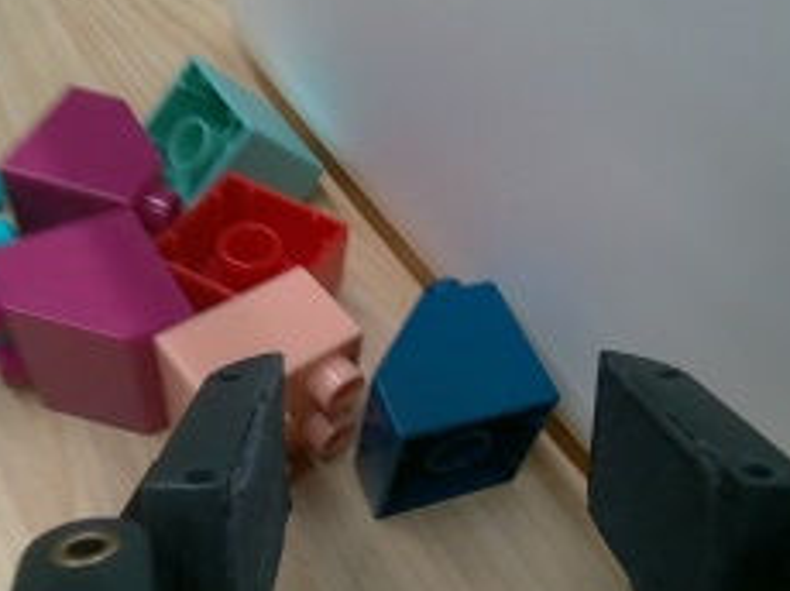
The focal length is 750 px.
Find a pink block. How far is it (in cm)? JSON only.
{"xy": [252, 321], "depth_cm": 13.3}
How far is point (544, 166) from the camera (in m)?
0.129
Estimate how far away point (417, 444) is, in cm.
13.7
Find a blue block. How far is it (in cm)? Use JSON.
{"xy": [451, 396], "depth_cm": 13.2}
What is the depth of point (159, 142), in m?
0.184
